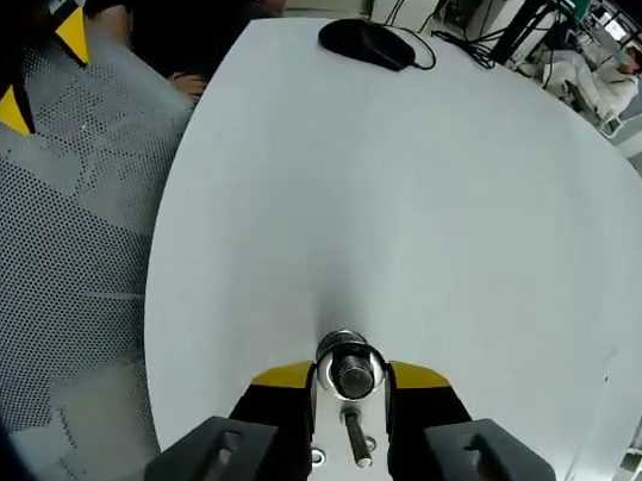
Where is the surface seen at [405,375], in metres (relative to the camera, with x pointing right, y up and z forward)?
(0.033, -0.054, 0.086)

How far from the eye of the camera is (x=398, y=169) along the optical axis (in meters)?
0.199

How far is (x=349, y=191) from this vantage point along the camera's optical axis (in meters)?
0.194

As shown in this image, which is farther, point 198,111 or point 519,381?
point 198,111

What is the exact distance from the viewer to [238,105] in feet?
0.702

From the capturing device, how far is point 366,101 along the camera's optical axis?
0.708 feet

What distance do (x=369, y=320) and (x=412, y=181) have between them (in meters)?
0.118

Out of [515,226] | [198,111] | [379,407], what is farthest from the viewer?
[198,111]

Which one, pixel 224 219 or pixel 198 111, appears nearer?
pixel 224 219

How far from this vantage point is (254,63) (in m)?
0.229

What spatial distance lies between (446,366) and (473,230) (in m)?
0.117

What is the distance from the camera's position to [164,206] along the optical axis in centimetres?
19.1

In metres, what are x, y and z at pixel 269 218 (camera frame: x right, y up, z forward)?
(-0.039, 0.017, 0.188)

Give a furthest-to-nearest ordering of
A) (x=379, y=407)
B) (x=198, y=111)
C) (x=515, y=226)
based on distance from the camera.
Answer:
1. (x=198, y=111)
2. (x=515, y=226)
3. (x=379, y=407)

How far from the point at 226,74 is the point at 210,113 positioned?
0.206 feet

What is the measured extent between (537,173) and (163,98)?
41.5 cm

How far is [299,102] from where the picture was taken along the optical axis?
0.214 m

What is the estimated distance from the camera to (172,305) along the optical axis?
0.567ft

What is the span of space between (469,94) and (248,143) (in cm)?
25.7

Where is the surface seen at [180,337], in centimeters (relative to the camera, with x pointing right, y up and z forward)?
(-11.4, -7.5, 16.7)

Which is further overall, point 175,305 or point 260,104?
point 260,104

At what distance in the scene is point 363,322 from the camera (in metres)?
0.172

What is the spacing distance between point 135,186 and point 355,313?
0.229 m
